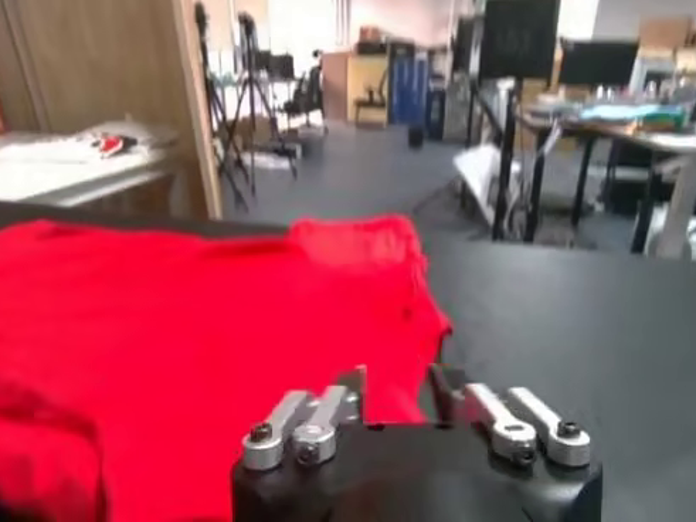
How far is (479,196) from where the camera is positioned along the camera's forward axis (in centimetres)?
297.0

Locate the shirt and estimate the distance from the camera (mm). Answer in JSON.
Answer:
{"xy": [160, 326], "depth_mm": 353}

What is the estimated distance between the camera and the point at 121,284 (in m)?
0.420

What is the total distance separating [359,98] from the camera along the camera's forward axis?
638.3 cm

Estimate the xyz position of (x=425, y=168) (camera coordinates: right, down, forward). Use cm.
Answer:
(77.7, -91.6, 460.0)

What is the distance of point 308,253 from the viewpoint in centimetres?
45.9

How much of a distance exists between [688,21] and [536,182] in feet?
17.315

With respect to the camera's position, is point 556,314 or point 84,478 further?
point 556,314

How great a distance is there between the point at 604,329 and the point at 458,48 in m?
2.831

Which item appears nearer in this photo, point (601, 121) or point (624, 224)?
point (601, 121)

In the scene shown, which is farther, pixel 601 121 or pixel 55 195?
pixel 601 121

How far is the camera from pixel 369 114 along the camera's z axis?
6458 mm

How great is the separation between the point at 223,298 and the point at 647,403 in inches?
12.31

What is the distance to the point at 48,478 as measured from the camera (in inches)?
8.62

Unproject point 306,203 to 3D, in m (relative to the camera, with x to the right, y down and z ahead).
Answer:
(-0.299, -0.426, 3.517)

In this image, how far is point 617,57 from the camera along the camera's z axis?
3180 millimetres

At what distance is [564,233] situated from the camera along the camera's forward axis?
275.9 cm

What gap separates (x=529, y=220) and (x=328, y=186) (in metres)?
2.197
